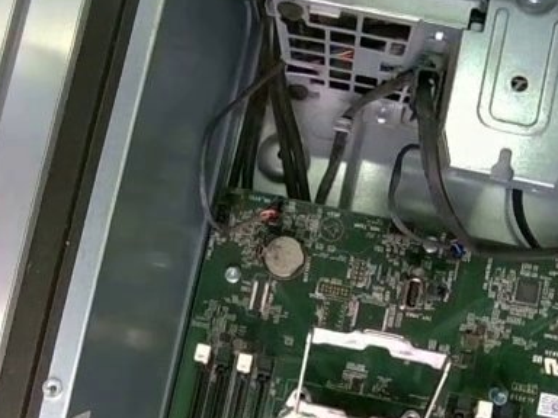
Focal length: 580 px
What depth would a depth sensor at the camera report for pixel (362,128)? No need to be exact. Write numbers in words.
Thirty-one centimetres
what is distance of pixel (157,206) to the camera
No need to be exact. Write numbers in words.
Twenty-two centimetres
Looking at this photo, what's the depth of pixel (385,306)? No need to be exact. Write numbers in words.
Twenty-eight centimetres
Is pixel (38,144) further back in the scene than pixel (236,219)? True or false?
True
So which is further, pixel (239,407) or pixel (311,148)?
Pixel (311,148)
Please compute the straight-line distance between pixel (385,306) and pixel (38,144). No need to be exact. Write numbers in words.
Twenty-two centimetres
